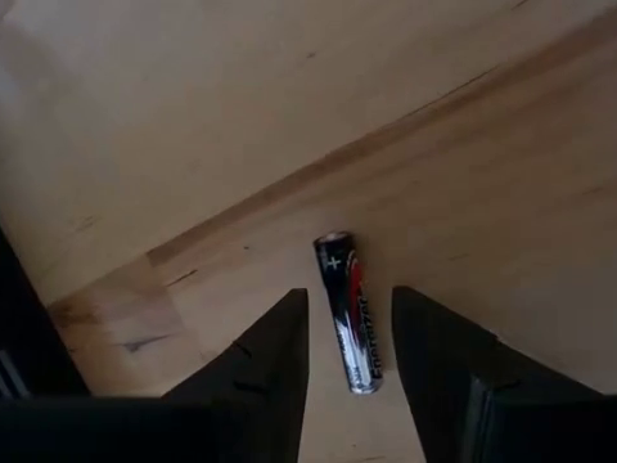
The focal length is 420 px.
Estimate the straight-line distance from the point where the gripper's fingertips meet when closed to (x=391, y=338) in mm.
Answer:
15

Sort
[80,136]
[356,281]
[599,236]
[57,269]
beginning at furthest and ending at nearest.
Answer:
[57,269] → [80,136] → [356,281] → [599,236]

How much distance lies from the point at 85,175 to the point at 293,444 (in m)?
0.113

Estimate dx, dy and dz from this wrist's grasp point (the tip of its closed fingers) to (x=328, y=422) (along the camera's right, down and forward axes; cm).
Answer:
(-0.4, 3.9, 1.9)

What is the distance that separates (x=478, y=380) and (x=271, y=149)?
2.93 inches

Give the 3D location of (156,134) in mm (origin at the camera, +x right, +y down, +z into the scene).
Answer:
(-46, -29, 125)

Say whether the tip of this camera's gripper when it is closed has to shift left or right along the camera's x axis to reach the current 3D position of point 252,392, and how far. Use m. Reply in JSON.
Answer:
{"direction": "left", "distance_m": 0.018}

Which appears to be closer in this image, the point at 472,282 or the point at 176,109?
the point at 472,282

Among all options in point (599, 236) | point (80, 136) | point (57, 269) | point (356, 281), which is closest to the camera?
point (599, 236)

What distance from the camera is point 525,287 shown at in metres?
0.094

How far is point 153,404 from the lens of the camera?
3.5 centimetres

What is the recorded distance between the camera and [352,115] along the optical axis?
9.9 centimetres

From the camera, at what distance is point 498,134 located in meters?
0.088

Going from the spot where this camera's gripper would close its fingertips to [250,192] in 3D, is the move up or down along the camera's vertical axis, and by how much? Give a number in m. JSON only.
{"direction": "up", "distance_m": 0.031}

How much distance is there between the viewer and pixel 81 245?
0.501 feet

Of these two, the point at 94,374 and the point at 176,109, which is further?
the point at 94,374

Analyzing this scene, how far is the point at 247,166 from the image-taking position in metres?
0.115

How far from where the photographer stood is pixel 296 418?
0.270 feet

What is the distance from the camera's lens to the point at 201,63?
0.367 feet

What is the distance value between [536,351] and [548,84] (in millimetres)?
60

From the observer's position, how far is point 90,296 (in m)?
0.159

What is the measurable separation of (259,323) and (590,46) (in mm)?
82

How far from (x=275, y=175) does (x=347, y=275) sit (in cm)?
3.3

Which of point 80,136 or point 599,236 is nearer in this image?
point 599,236

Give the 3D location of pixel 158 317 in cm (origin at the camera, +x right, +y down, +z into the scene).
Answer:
(-5.3, 3.0, 14.6)

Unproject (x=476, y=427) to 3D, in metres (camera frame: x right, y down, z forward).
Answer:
(0.025, 0.030, 0.063)

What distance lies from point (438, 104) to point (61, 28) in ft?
0.385
